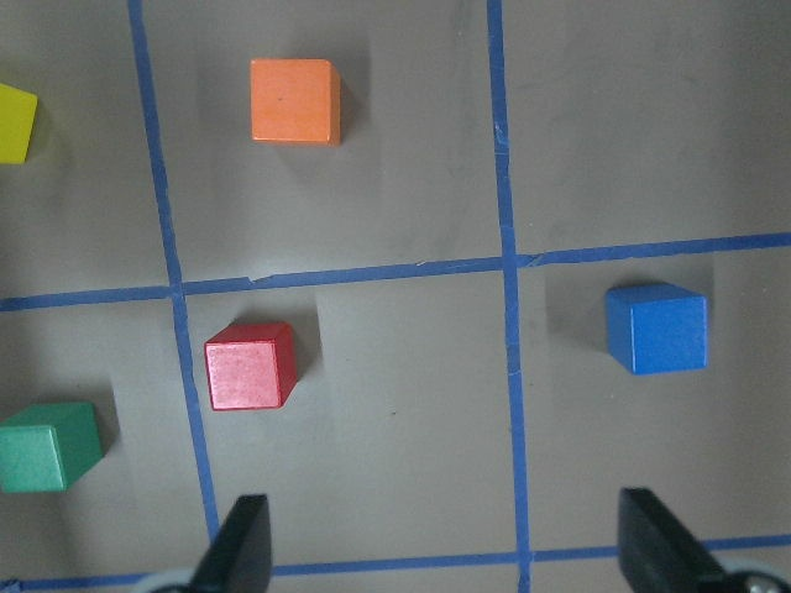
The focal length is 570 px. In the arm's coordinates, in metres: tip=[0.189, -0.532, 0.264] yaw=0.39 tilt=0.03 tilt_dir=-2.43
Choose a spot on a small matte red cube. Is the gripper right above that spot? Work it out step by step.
Small matte red cube: at (251, 361)
Where the gripper would land: (426, 330)
Error right in the picture ≈ -0.117 m
Error up in the picture ≈ -0.009 m
Picture right, in the arm's axes = (cos(yaw), sin(yaw)) = (cos(0.39), sin(0.39)) = (0.925, 0.380)
Picture up, in the arm's axes = (-sin(yaw), cos(yaw)) = (-0.380, 0.925)
Move = error right * picture right + error up * picture up = -0.117 * (0.925, 0.380) + (-0.009) * (-0.380, 0.925) = (-0.105, -0.053) m
Target = tip + move = (0.189, -0.532) + (-0.105, -0.053) = (0.084, -0.585) m
Distance to move = sqrt((-0.105)^2 + (-0.053)^2) = 0.118 m
Lined up (within 0.02 m)? 0.118 >= 0.02, so no
